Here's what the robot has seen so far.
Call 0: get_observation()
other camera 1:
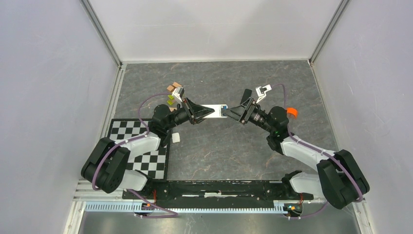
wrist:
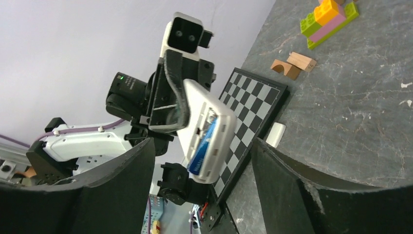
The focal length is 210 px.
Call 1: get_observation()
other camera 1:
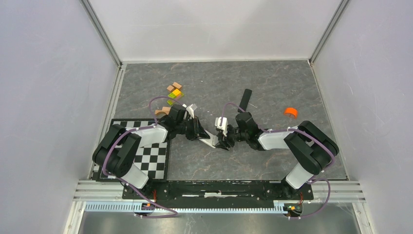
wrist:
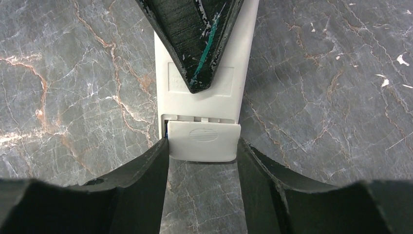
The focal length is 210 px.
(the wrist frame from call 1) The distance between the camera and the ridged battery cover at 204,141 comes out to 146 mm.
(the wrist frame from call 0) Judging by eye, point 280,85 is 447 mm from the camera.
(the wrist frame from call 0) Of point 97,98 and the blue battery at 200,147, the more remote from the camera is point 97,98.
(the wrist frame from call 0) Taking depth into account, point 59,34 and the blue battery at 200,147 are 729 mm apart.
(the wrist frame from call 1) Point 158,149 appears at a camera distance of 118 mm.
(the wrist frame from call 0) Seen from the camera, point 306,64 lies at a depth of 406 mm.
